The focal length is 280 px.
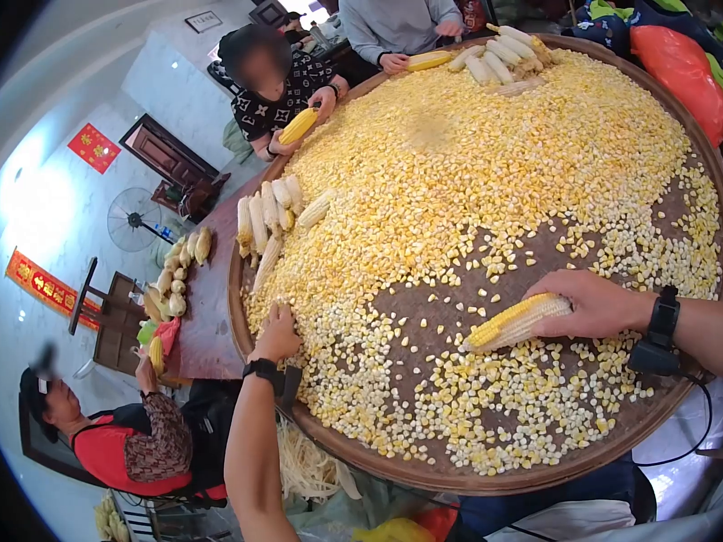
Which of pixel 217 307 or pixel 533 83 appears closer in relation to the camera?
pixel 533 83

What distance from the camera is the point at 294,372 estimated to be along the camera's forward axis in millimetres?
440

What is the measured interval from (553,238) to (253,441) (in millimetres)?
508

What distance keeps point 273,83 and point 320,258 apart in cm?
81.0

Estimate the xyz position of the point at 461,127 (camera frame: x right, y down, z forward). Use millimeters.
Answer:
(205, -302, 501)

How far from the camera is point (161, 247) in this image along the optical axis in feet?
8.757

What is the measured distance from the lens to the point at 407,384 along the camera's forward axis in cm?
39.8

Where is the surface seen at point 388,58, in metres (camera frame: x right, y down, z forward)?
(0.078, -0.730, 0.747)

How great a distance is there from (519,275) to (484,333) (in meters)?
0.114

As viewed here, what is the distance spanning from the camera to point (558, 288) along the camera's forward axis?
0.882 feet

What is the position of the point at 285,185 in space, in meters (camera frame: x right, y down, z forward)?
(-0.229, -0.253, 0.778)

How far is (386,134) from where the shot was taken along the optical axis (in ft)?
2.000

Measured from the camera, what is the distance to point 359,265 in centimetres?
51.6

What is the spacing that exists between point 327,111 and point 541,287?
770 millimetres

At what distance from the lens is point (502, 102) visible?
0.482 metres

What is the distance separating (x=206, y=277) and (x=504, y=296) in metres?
1.072

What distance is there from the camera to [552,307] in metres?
0.281

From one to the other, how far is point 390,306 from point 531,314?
0.775 ft

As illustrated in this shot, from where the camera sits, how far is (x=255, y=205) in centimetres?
75.3
